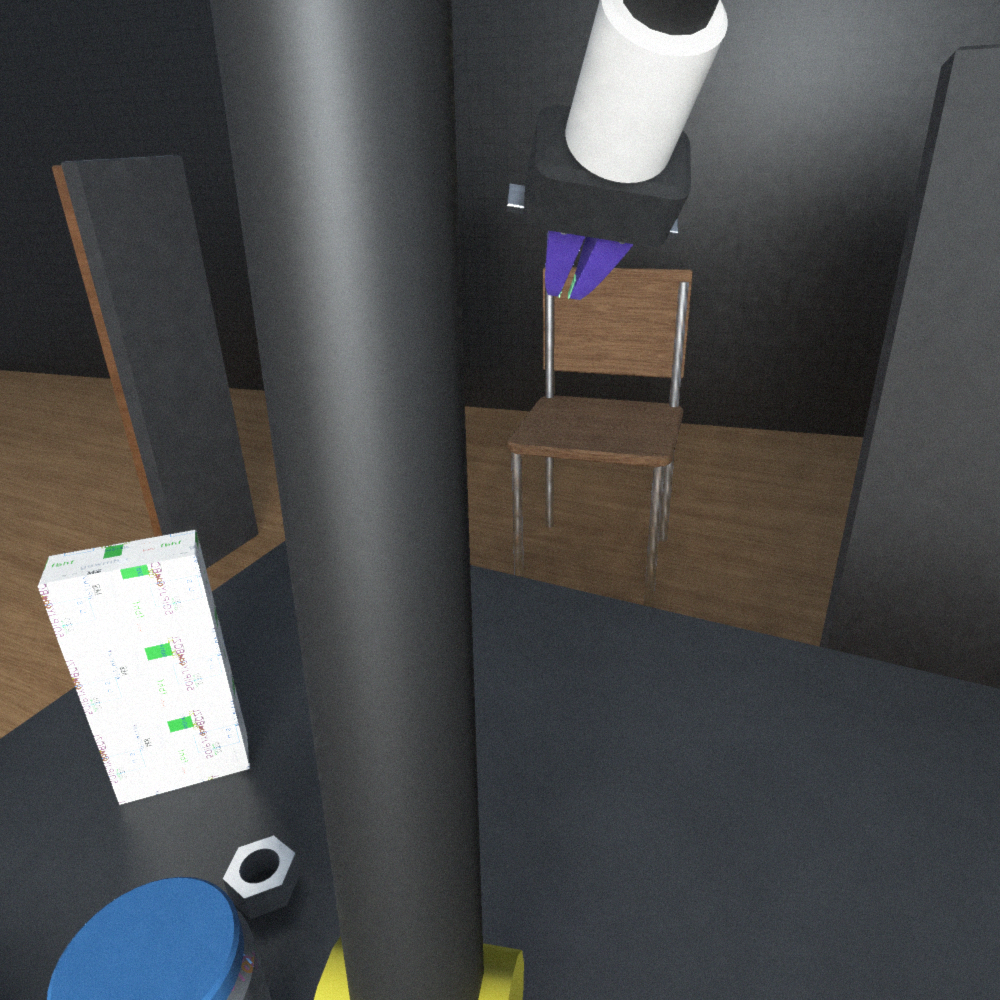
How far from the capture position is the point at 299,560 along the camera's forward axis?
0.498ft

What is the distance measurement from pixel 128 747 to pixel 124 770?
0.02 m

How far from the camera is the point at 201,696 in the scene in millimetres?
520

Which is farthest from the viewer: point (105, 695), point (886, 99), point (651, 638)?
point (886, 99)

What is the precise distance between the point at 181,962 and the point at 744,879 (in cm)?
33.3

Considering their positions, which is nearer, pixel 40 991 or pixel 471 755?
pixel 471 755

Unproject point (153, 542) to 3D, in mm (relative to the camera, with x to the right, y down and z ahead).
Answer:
(-233, 29, 492)

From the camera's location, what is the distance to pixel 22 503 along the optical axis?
9.091ft

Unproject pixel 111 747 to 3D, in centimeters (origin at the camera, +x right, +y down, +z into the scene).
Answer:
(-27.2, 17.3, 51.2)

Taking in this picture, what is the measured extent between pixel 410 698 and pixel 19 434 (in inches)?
156.39

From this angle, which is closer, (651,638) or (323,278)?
(323,278)

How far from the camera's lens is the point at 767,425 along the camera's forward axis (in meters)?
3.20

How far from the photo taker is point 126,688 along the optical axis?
49.7cm

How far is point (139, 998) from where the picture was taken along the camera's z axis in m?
0.30

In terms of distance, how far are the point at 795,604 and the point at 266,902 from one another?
6.138ft

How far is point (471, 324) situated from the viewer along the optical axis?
11.151 ft

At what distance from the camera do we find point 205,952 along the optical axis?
12.60 inches

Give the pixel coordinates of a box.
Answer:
(148, 662)
